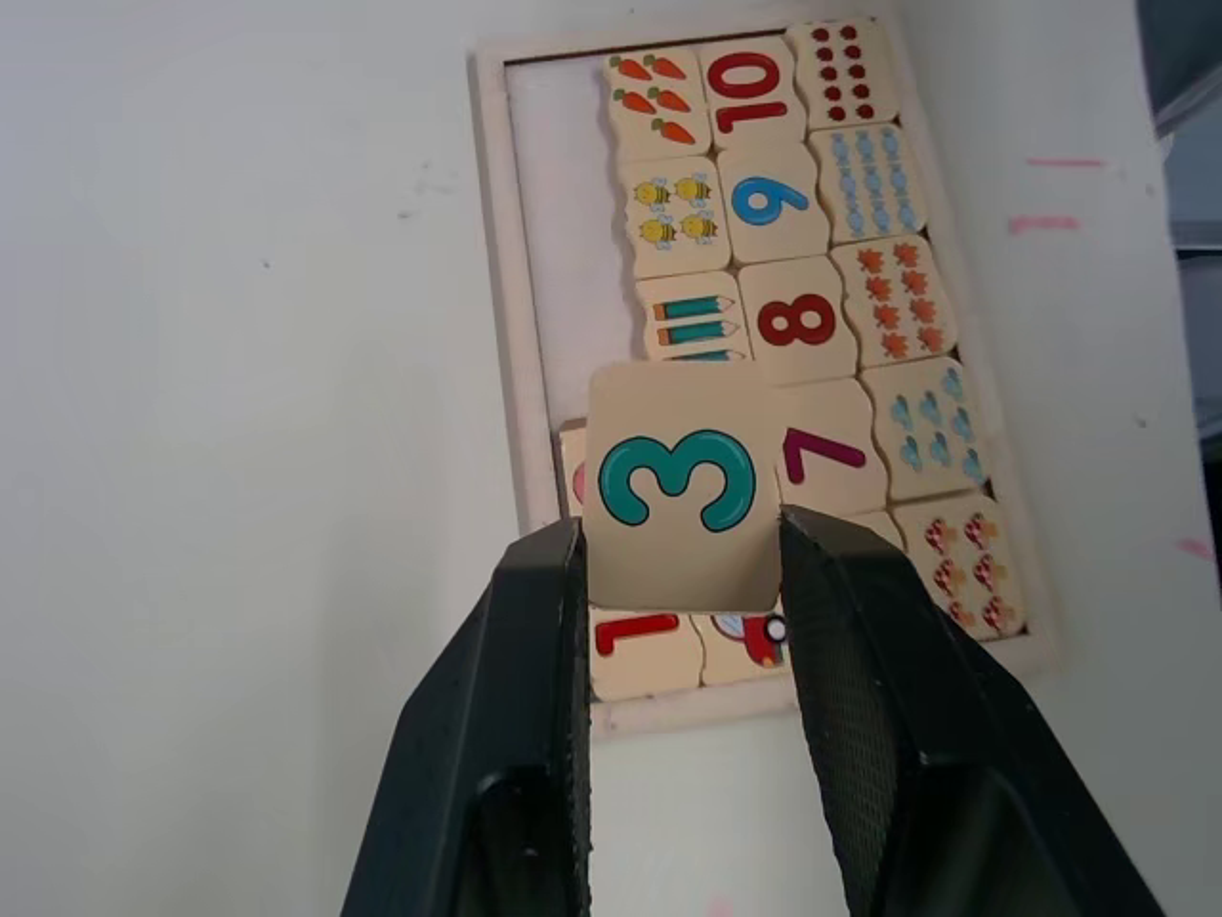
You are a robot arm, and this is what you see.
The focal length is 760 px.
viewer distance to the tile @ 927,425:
20.2 cm.
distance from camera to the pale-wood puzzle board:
21.0 cm.
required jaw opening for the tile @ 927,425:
2.9 cm.
